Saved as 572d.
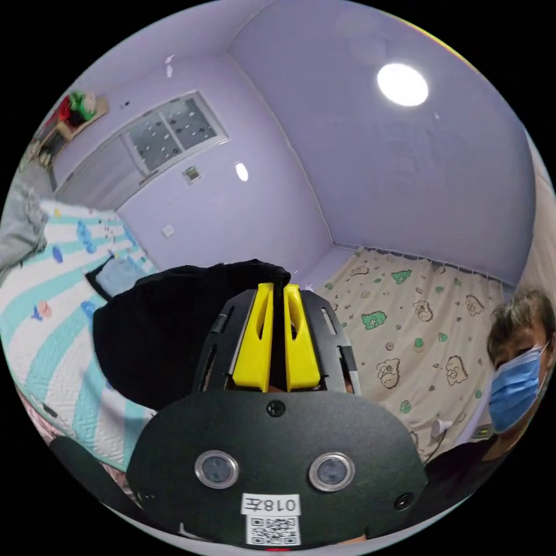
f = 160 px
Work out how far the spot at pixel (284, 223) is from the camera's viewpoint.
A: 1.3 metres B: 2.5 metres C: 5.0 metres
B: 2.5 metres
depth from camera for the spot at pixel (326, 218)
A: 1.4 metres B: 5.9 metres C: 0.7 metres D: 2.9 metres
D: 2.9 metres
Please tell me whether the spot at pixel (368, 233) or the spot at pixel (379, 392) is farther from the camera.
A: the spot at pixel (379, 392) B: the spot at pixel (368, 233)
B: the spot at pixel (368, 233)
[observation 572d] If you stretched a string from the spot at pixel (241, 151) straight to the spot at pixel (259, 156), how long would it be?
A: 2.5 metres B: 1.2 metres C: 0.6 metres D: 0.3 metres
D: 0.3 metres
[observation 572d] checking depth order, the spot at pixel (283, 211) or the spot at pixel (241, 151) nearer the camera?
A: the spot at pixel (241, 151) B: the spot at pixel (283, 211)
A: the spot at pixel (241, 151)
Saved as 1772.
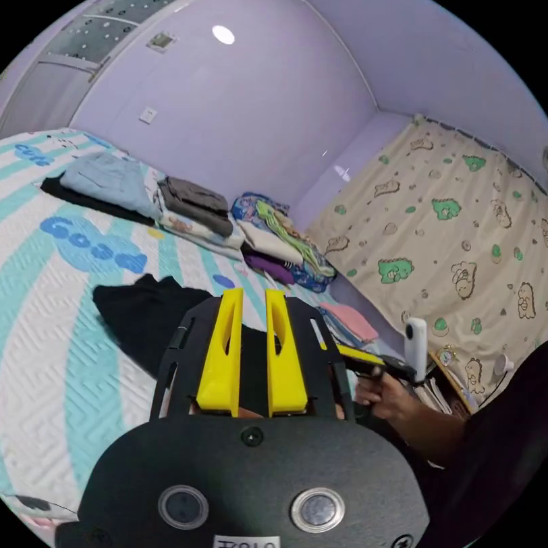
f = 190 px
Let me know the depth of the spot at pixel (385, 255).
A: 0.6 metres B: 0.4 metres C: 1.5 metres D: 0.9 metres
C: 1.5 metres
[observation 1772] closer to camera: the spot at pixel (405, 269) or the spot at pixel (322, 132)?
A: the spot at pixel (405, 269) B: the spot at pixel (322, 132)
A: the spot at pixel (405, 269)
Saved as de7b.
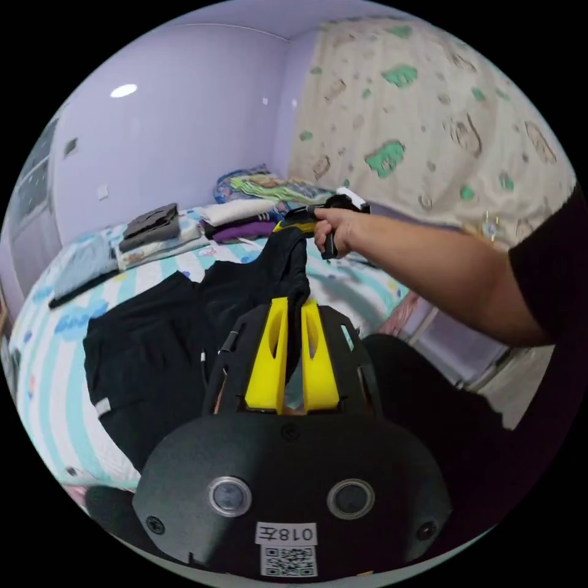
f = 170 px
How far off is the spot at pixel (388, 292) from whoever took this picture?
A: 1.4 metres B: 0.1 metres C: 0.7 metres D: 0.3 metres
C: 0.7 metres
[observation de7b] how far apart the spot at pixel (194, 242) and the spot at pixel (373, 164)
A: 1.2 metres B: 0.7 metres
A: 1.2 metres
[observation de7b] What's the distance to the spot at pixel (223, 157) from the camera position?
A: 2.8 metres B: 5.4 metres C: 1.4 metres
C: 1.4 metres
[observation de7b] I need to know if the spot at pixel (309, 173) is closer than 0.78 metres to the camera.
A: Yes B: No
B: No
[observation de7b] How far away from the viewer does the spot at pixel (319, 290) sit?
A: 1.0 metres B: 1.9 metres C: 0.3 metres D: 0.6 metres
D: 0.6 metres
